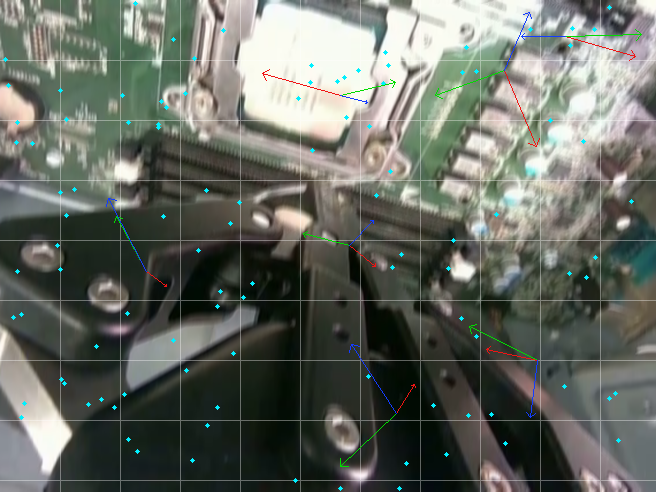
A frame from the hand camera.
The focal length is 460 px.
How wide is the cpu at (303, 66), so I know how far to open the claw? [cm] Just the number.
4.8
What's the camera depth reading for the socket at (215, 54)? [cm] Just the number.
16.3
